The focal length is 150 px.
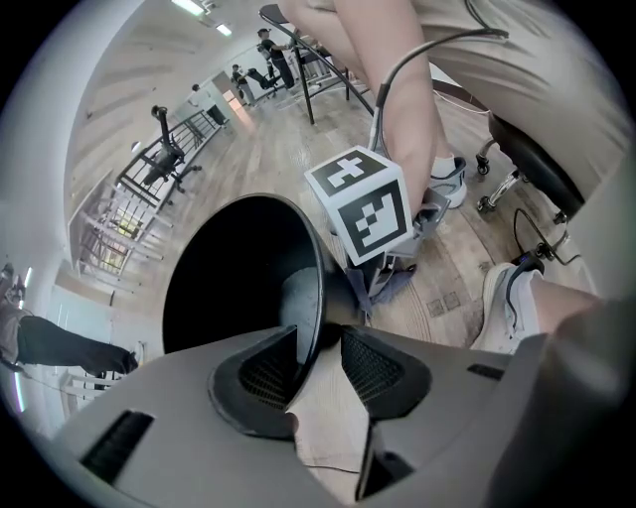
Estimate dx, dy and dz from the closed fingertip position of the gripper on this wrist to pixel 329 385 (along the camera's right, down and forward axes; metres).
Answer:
(0.013, 0.211, 0.133)

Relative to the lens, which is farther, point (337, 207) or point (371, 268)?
point (371, 268)

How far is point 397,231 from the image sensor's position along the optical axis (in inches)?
4.61

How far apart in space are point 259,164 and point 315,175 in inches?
33.04

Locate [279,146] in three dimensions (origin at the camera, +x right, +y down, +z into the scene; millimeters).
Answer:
(-233, -642, 764)

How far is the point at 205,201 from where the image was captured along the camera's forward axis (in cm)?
86.4

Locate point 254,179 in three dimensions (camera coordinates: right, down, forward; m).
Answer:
(-0.328, -0.385, 0.688)

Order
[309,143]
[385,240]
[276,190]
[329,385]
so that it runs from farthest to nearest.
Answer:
1. [309,143]
2. [276,190]
3. [329,385]
4. [385,240]

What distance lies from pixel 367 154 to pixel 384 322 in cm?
27.5

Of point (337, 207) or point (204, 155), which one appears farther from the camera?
point (204, 155)

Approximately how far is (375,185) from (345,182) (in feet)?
0.071

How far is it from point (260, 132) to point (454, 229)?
61.65 inches

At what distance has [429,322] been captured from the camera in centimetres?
22.7

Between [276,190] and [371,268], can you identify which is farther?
[276,190]

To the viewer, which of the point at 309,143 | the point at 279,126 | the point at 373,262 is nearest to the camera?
the point at 373,262

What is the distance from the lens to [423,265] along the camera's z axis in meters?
0.270

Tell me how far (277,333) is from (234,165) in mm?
1262

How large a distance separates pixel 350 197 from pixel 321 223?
326mm

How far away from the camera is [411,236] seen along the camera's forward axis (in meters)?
0.123

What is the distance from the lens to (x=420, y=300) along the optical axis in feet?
0.816

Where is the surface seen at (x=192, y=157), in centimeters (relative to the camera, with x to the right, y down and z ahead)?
(-260.8, -200.3, 221.7)

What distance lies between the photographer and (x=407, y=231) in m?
0.119

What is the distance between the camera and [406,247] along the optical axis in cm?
13.6

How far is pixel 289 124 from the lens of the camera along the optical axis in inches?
35.61

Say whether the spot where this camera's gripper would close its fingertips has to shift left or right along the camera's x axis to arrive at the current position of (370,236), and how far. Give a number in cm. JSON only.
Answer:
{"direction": "right", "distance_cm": 3.3}

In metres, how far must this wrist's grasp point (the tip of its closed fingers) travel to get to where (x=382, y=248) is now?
0.076

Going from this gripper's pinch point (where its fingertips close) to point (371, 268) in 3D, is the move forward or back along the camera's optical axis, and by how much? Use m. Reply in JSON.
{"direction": "forward", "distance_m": 0.071}
